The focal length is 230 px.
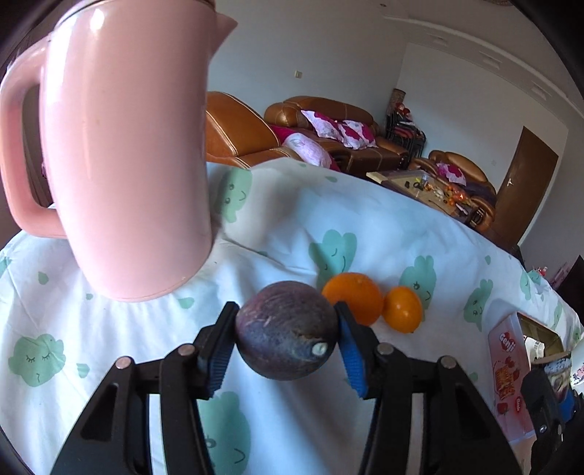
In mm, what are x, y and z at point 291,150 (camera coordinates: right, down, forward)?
(28, -478, 999)

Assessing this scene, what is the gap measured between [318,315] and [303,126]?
2.358 metres

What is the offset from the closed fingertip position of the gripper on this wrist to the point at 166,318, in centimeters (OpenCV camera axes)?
(-8.4, 1.4, 0.8)

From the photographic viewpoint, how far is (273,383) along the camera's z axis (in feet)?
0.376

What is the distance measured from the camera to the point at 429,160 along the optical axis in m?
2.876

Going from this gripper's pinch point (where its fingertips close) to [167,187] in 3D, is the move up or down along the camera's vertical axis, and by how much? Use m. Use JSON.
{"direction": "up", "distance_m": 0.074}

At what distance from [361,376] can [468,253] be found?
0.712 feet

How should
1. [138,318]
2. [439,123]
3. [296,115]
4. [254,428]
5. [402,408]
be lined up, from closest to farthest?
[402,408]
[254,428]
[138,318]
[296,115]
[439,123]

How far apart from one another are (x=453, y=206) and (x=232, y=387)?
2.043 meters

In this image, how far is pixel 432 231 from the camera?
0.646 ft

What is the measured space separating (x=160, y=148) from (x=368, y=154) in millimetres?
2634

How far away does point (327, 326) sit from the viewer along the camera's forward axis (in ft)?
0.292

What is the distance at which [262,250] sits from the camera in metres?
0.205

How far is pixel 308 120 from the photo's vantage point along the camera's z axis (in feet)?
6.681

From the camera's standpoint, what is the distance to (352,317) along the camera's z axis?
9.6cm

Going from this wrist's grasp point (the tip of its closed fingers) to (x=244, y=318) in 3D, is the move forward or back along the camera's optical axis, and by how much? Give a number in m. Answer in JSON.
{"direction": "back", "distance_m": 0.035}

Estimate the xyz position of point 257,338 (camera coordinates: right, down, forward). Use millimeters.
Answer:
(-11, 37, 87)

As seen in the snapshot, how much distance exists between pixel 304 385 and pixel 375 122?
404.2 cm

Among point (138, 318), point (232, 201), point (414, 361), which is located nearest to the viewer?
point (414, 361)

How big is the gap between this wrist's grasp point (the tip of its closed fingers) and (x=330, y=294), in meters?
0.040

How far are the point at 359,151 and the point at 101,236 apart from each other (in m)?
2.548

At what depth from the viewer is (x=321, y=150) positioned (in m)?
1.172

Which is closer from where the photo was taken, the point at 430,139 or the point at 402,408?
the point at 402,408

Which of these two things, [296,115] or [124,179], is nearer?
[124,179]

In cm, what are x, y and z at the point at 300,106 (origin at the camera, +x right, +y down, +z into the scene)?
(16.8, -158.2, 209.1)

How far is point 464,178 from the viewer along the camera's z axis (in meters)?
2.490
